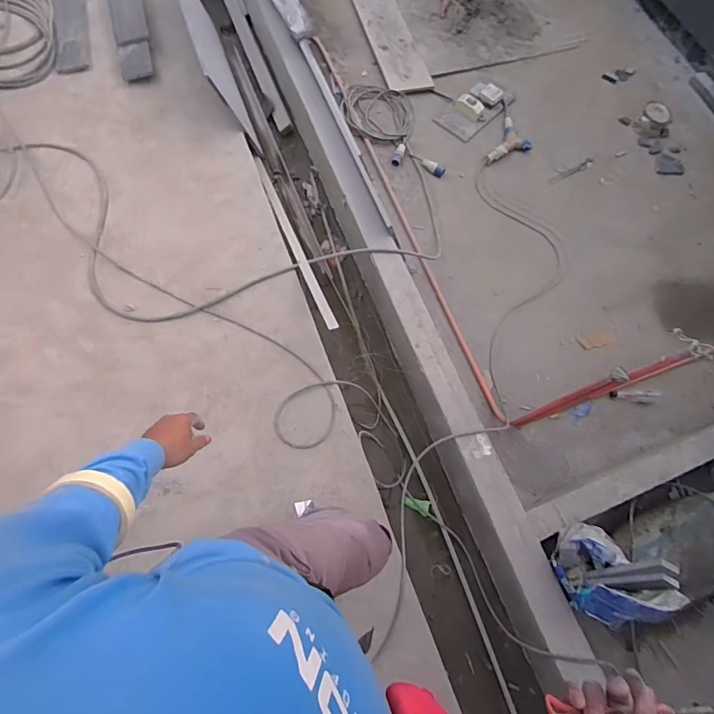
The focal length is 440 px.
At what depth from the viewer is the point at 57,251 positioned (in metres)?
1.736

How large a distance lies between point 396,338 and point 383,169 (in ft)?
3.235

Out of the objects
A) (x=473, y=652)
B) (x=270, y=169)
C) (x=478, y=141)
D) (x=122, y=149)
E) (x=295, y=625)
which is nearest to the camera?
(x=295, y=625)

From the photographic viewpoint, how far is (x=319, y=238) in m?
2.133

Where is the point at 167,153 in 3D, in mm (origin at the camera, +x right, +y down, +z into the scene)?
(-844, -906, 1968)

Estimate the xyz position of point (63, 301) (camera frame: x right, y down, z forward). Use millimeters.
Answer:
(-1102, -208, 1659)

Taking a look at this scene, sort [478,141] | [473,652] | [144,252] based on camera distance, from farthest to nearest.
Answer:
[478,141] > [144,252] > [473,652]

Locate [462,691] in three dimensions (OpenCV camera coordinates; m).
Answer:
(0.358, 1.139, 1.504)

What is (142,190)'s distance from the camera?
1.883m

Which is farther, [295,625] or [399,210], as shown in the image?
[399,210]

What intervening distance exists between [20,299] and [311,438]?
1.205 meters

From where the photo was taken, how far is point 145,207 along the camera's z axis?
1844 millimetres

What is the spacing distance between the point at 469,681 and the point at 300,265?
1.637 metres

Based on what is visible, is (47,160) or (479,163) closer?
(47,160)

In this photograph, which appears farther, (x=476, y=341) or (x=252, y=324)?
(x=476, y=341)

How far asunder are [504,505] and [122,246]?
5.723 feet

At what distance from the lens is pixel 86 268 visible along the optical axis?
171.9 centimetres

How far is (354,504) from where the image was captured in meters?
1.486

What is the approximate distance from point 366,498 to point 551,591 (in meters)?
0.650

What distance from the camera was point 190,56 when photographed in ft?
6.972

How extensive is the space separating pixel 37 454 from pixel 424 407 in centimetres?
135.4

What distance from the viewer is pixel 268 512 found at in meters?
1.459

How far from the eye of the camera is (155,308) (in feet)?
5.556
